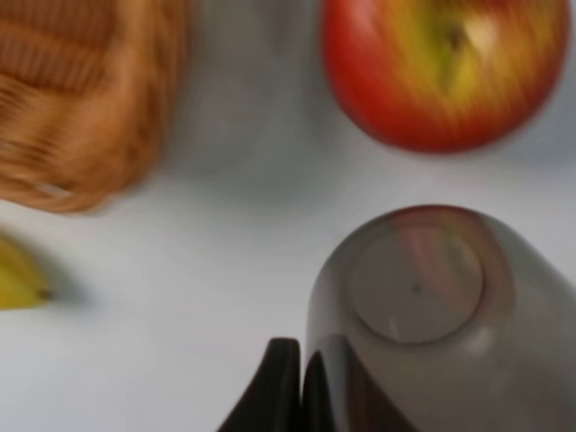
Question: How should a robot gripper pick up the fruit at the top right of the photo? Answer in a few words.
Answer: Gently, around its sides, to avoid bruising.

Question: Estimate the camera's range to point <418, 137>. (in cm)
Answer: about 16.8 centimeters

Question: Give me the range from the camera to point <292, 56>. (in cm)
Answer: about 22.6 centimeters

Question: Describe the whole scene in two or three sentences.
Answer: A wrist or gripper camera looks down at a white surface, with dark gripper fingers at the bottom edge beside a shiny grey, cup-like object. A red and yellow apple sits at the top right, and part of a brown wicker basket is at the top left. The tip of something yellow pokes in from the left edge, and the view is a little blurry.

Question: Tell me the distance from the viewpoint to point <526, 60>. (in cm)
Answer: about 15.6 centimeters

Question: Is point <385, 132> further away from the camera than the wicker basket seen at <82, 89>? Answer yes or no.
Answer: no

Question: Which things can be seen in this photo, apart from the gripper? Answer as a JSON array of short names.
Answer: ["red and yellow apple", "brown wicker basket", "shiny grey cup-like object", "yellow object with a dark tip", "white surface"]

